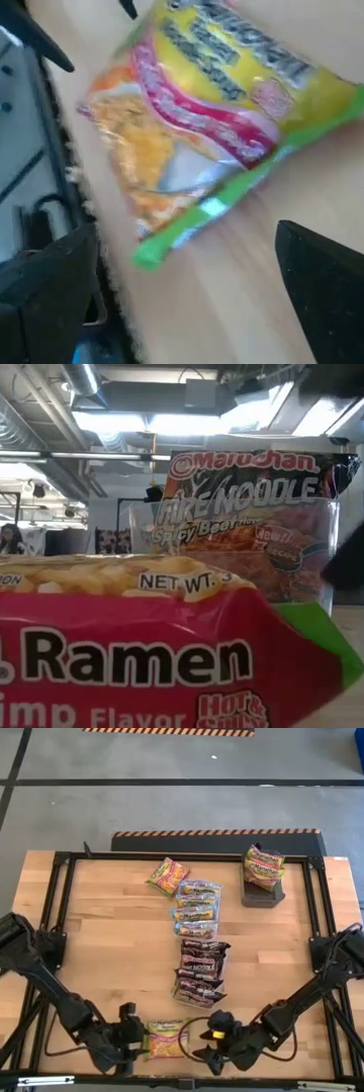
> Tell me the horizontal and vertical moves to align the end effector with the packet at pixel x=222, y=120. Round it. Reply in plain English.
Go 2 cm to the right and 3 cm up.
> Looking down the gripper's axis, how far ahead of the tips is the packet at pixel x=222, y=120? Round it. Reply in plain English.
4 cm forward.
